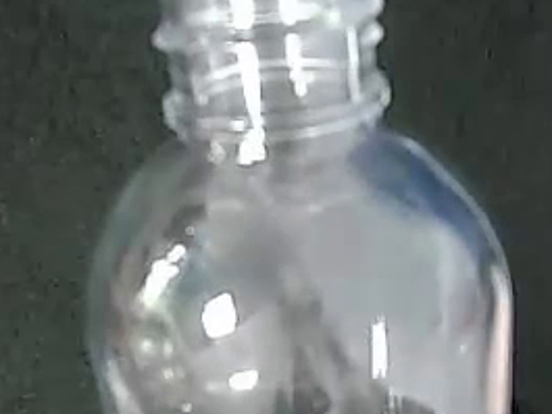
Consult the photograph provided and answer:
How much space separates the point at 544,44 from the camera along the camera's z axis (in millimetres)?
183

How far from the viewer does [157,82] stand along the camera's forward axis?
187 millimetres

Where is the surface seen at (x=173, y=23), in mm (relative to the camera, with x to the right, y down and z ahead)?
(-19, -34, 184)

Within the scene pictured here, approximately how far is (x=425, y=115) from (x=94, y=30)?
6.5 cm

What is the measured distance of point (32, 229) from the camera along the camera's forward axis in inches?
7.54

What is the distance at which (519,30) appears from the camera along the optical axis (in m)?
0.18

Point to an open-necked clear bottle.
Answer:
(313,354)

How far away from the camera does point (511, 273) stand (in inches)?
7.47

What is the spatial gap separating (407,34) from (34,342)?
0.316 feet

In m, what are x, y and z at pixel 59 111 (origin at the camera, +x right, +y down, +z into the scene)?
(-0.041, -0.018, 0.189)

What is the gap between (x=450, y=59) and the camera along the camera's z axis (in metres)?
0.18

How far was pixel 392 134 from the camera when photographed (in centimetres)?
18.6

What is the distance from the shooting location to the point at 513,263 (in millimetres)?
190
